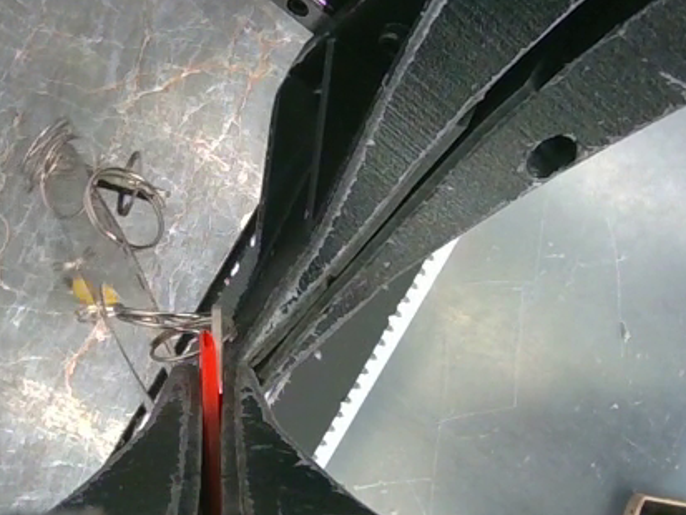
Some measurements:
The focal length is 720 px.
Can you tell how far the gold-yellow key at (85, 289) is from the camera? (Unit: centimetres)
The camera is 38.7 centimetres from the gold-yellow key at (85, 289).
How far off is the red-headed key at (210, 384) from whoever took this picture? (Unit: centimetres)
12.1 centimetres.
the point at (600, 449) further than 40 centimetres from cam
Yep
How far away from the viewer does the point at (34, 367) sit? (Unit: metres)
I'd estimate 0.378 metres.
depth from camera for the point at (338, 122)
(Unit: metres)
The depth is 0.160 metres.
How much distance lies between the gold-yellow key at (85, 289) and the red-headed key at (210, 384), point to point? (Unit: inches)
Estimated: 11.5 inches.
